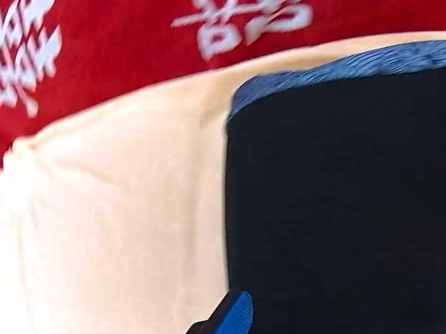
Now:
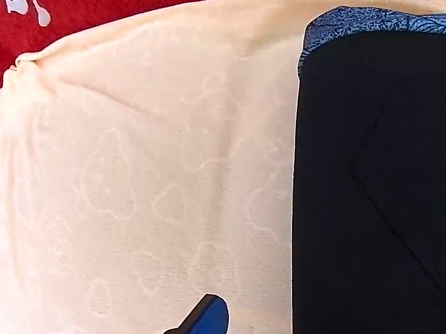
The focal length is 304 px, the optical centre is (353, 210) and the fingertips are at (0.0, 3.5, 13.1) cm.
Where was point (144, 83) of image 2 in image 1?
[122, 161]
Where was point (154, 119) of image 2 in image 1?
[134, 191]
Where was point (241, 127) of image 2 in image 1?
[202, 190]
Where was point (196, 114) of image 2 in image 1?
[166, 183]
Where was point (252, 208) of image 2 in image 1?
[217, 254]
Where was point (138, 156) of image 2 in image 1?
[124, 223]
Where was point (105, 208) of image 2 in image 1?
[102, 267]
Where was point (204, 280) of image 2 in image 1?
[185, 319]
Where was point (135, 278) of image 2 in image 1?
[131, 323]
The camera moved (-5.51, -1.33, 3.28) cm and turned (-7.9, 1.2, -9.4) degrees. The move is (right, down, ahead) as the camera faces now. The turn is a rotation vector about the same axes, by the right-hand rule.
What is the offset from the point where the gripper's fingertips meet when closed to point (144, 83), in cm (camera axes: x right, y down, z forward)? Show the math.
In image 1: (122, 161)
Lens distortion: too large to triangulate
Depth by eye ≈ 22.0 cm
Right of the camera ≈ -19.8 cm
Down from the camera ≈ -12.1 cm
Offset = (right, down, depth) - fingertips = (-19.8, -12.1, 22.0) - (0.0, 3.5, 13.1) = (-19.8, -15.6, 8.9) cm
Would the fingertips close on that exact spot? no
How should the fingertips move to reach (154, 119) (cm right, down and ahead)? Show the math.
In image 1: (134, 191)
Lens distortion: too large to triangulate
Depth by eye ≈ 21.7 cm
Right of the camera ≈ -17.4 cm
Down from the camera ≈ -8.0 cm
Offset = (right, down, depth) - fingertips = (-17.4, -8.0, 21.7) - (0.0, 3.5, 13.1) = (-17.4, -11.5, 8.6) cm
Would the fingertips close on that exact spot? no
